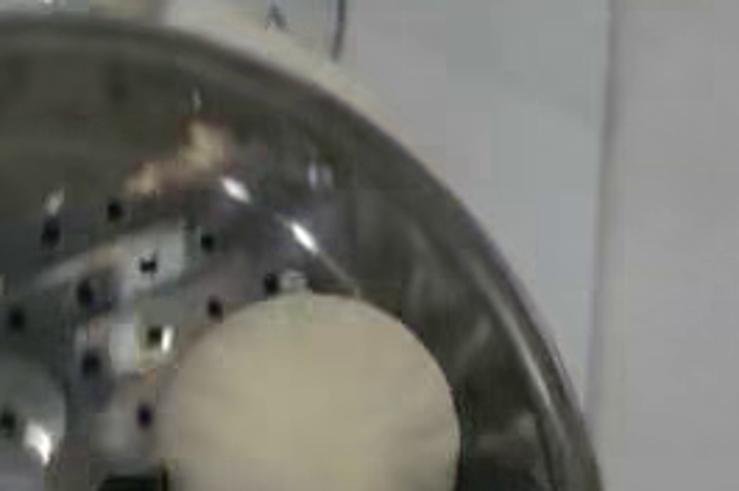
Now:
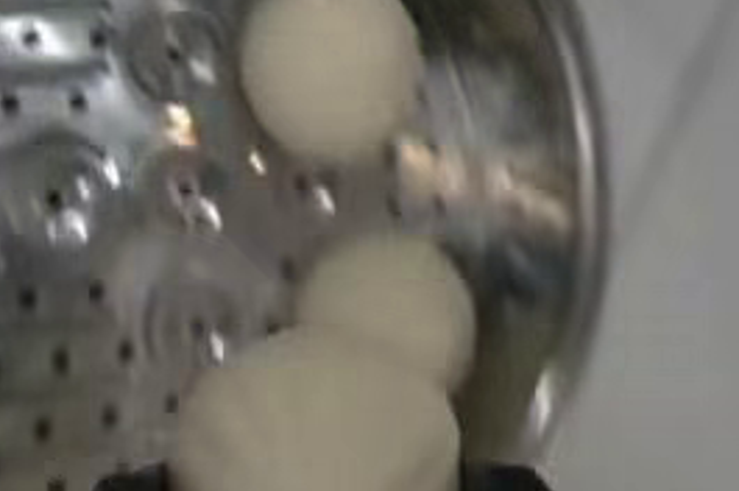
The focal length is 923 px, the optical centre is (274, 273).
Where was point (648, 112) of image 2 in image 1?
[578, 179]
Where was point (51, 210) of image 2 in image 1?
out of view
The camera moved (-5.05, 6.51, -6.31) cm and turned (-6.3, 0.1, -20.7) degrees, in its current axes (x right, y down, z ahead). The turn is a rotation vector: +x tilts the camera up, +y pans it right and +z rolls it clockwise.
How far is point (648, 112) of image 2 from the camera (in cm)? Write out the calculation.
Match in image 1: (578, 179)
Lens distortion: small
Without the rotation = (578, 179) rotated by (6.3, -0.1, 20.7) degrees = (611, 193)
Disparity in y = 193 - 112 = 81 px
Pixels from centre = 193 - 273 = -80 px
Depth = (focal length · move down - pixels from centre · move ahead) / disparity = (923 · 6.51 - (-80) · (-6.31)) / 81 = (6008.73 - 504.8) / 81 = 5503.93 / 81 = 67.9 cm
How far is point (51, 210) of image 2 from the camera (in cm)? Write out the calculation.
Match in image 1: out of view, so can't triangulate
Estimated depth ≈ 32.5 cm
